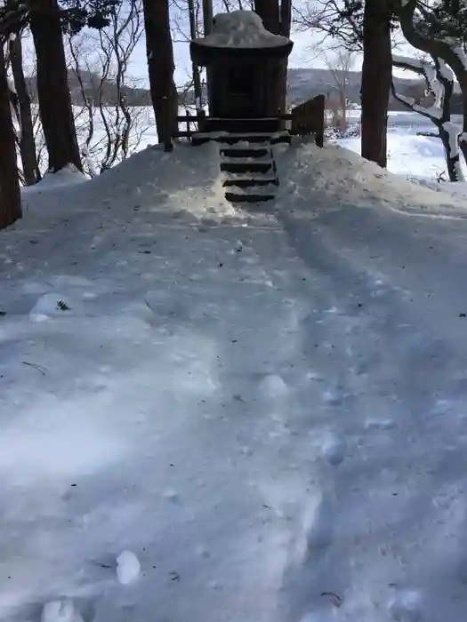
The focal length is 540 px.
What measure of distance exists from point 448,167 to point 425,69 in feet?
13.2

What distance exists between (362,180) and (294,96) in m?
50.4

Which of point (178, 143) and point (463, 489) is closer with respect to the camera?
point (463, 489)

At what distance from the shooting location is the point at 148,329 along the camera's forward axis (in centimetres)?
455

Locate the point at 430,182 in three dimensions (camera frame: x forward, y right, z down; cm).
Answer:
(1417, 516, -338)

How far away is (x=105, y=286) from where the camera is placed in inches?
220

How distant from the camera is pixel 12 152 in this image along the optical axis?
895 centimetres

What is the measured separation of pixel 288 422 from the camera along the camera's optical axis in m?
3.44

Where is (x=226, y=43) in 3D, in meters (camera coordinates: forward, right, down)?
(13.60, -0.18, -6.74)

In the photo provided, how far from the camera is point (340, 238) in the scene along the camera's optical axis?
7.94m

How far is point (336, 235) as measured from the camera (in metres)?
8.15

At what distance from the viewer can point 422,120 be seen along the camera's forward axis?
63312 mm

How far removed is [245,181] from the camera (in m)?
11.5

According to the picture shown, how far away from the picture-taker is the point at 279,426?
11.1ft

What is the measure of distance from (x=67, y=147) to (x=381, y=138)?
28.2 ft

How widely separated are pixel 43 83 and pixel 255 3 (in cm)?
787

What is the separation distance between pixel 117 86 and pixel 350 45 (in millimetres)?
12805

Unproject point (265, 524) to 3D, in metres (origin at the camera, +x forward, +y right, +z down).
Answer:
(2.62, 0.16, 1.04)

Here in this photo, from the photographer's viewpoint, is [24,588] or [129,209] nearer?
[24,588]

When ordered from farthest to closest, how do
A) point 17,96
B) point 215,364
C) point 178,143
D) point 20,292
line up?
point 17,96, point 178,143, point 20,292, point 215,364

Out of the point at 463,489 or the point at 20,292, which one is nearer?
the point at 463,489

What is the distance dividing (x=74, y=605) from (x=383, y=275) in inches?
190

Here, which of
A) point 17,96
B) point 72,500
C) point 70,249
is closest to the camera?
point 72,500
